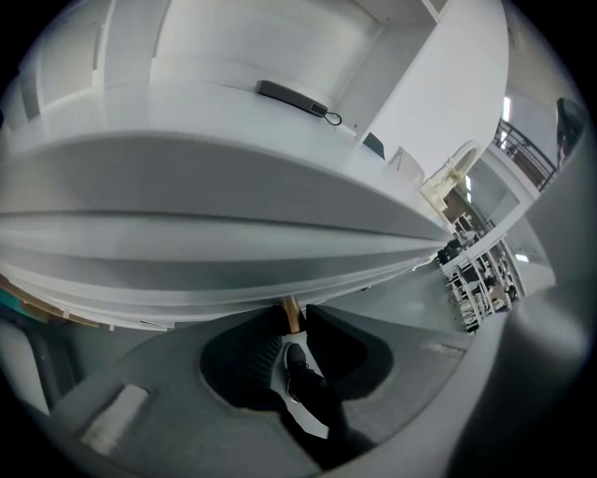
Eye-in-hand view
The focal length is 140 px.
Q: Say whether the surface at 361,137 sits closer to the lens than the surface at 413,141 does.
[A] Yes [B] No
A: A
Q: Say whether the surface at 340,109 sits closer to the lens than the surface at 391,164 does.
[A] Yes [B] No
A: A
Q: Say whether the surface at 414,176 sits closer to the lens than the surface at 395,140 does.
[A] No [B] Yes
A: A
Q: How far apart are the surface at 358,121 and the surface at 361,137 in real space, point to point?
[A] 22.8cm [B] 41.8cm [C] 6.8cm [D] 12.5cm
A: C
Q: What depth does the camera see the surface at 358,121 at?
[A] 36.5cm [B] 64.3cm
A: A
